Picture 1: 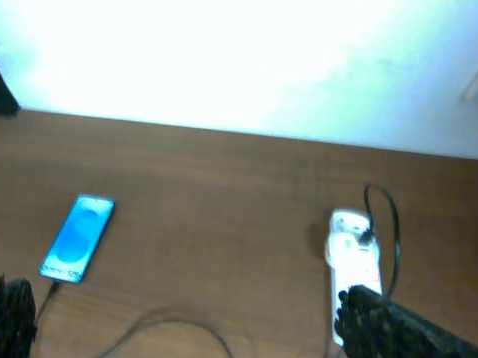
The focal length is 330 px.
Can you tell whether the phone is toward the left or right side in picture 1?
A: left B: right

A

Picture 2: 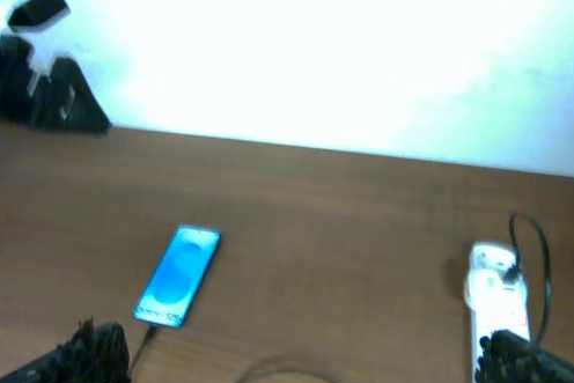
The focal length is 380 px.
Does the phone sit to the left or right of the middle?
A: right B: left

B

